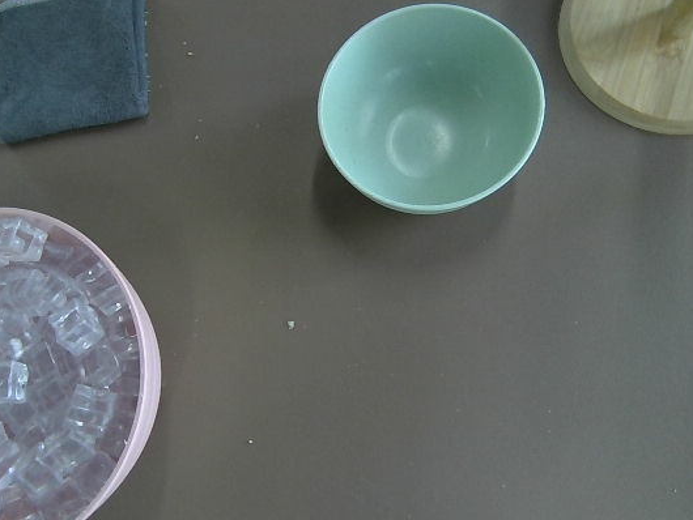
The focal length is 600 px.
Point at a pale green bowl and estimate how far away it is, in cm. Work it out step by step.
Position in the image: (433, 94)
Edges: (356, 33), (505, 182)
Apparent size = √((505 - 356)² + (182 - 33)²) = 211 px
Physical size ≈ 13.2 cm
Depth = focal length × physical size / apparent size = 600 × 13.2 / 211 = 37.5 cm
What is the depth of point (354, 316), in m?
0.41
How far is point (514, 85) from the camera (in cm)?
37.2
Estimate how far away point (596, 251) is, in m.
0.39
